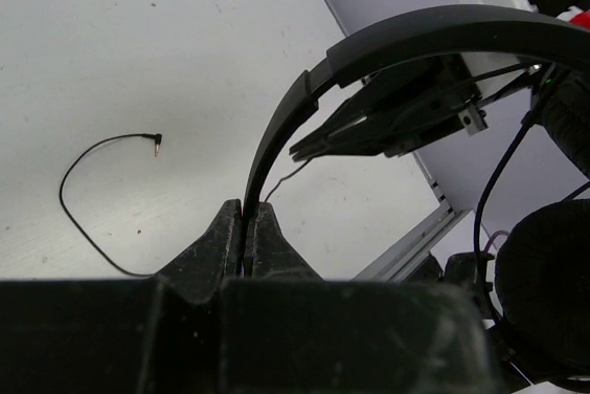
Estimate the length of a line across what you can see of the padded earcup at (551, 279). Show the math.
Actual size ≈ 6.0 cm
Opposite edges: (551, 204), (551, 356)
Size in the image = 356 - 204 = 152 px
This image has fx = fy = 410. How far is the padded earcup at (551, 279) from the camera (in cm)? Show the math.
Depth = focal length × actual size / size in the image = 410 × 6.0 / 152 = 16.2 cm
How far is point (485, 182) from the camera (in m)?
0.790
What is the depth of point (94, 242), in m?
0.427
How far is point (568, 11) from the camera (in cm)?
27.0
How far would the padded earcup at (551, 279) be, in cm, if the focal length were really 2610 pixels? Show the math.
Depth = focal length × actual size / size in the image = 2610 × 6.0 / 152 = 103.0 cm
